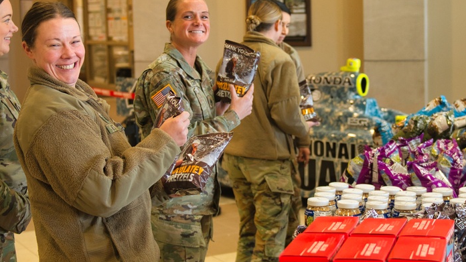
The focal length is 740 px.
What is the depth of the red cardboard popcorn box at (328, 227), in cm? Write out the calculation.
Opposite edges: (303, 232), (358, 217)
Real size ≈ 16.1 cm
Apparent size = sqrt((358 - 303)^2 + (232 - 217)^2) = 57 px
Depth = focal length * real size / apparent size = 740 * 16.1 / 57 = 209.0 cm
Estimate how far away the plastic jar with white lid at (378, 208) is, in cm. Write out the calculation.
Opposite edges: (365, 208), (388, 208)
Real size ≈ 7.4 cm
Apparent size = 388 - 365 = 23 px
Depth = focal length * real size / apparent size = 740 * 7.4 / 23 = 238.1 cm
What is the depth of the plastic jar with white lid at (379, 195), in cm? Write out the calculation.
Opposite edges: (368, 195), (389, 196)
Real size ≈ 6.9 cm
Apparent size = sqrt((389 - 368)^2 + (196 - 195)^2) = 21 px
Depth = focal length * real size / apparent size = 740 * 6.9 / 21 = 243.1 cm
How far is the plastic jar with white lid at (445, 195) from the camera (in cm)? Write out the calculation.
Opposite edges: (432, 191), (453, 191)
Real size ≈ 7.6 cm
Apparent size = 453 - 432 = 21 px
Depth = focal length * real size / apparent size = 740 * 7.6 / 21 = 267.8 cm
